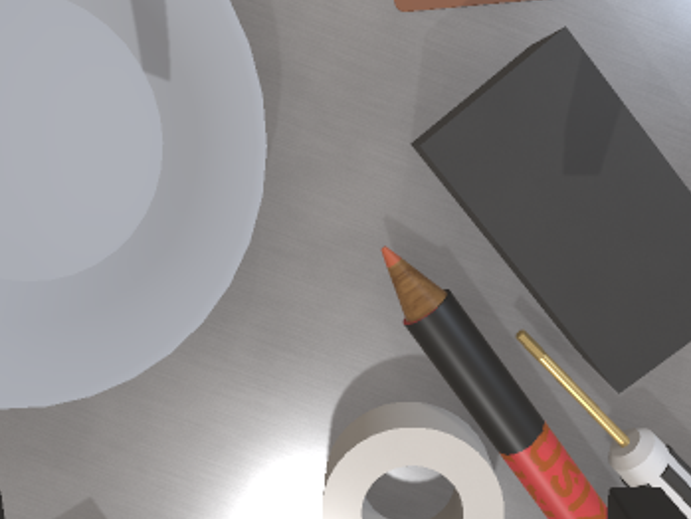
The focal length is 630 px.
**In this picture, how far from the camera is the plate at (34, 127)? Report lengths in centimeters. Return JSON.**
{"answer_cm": 19.7}

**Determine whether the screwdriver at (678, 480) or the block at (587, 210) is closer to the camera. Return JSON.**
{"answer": "block"}

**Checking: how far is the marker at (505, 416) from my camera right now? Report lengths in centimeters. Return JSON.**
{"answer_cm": 19.6}

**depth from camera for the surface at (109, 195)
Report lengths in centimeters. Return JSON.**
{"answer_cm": 20.1}

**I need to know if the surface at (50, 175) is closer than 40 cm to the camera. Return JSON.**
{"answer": true}

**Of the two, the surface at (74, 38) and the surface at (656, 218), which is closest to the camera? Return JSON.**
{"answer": "surface at (656, 218)"}

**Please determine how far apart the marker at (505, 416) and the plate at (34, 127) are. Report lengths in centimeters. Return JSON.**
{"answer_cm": 17.2}

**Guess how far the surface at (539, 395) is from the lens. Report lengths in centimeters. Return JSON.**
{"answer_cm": 21.3}

